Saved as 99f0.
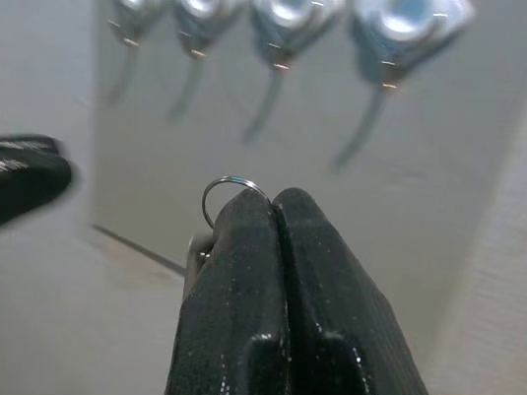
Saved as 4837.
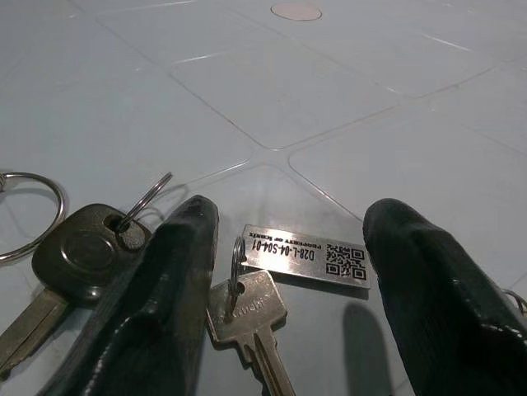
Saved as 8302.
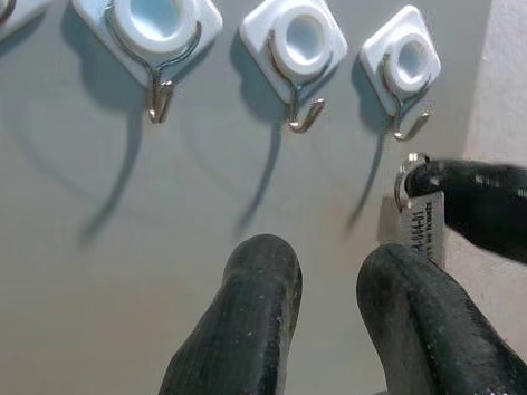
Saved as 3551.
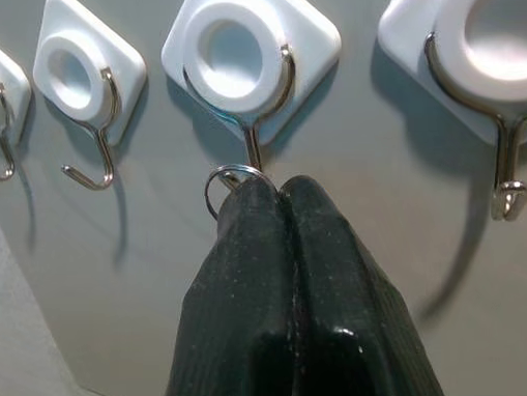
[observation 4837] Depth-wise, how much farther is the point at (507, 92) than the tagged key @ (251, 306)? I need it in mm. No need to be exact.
116
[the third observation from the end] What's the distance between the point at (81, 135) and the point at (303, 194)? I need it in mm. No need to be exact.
108
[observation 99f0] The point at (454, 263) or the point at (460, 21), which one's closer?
point at (460, 21)
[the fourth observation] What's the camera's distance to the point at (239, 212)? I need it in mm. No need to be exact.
79
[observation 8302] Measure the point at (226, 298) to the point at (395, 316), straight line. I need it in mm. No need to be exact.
30
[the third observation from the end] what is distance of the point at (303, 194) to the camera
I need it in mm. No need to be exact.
143
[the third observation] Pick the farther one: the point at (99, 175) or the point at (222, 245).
point at (222, 245)
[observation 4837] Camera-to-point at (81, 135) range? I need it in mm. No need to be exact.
158
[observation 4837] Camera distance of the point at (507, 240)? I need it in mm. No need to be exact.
132
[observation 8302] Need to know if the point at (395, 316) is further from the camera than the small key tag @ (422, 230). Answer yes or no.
No.
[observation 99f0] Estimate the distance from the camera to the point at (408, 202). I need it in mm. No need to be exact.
205
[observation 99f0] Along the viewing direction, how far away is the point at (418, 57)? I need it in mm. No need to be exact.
183
